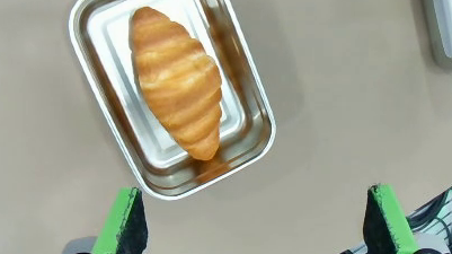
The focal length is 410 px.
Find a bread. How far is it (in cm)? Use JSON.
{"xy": [180, 82], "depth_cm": 32.9}
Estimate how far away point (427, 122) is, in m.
0.49
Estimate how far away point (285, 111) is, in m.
0.42
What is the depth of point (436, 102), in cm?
48.8
